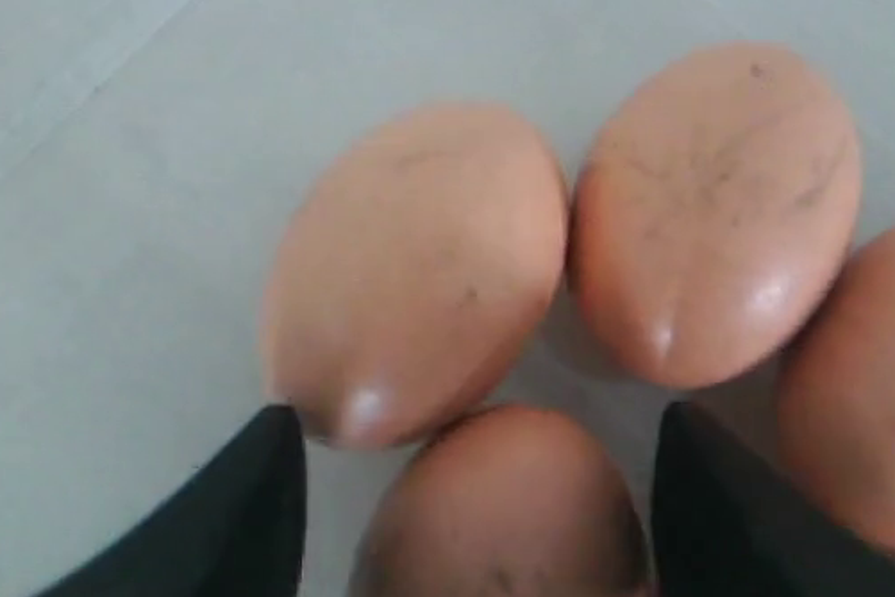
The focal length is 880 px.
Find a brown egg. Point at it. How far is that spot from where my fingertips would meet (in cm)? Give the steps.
Where the fingertips would meet: at (484, 466), depth ≈ 12.0 cm
Brown egg: at (719, 192), depth ≈ 12.5 cm
Forward = object depth - fingertip depth = 12.5 - 12.0 = 0.5 cm
Right of the fingertips ≈ 3.3 cm
Down from the fingertips ≈ -3.8 cm
Total distance = √(forward² + right² + down²) = √(0.5² + 3.3² + (-3.8)²) = 5.1 cm
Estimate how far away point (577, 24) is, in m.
0.177
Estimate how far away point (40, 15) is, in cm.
16.6
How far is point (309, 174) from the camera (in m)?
0.168
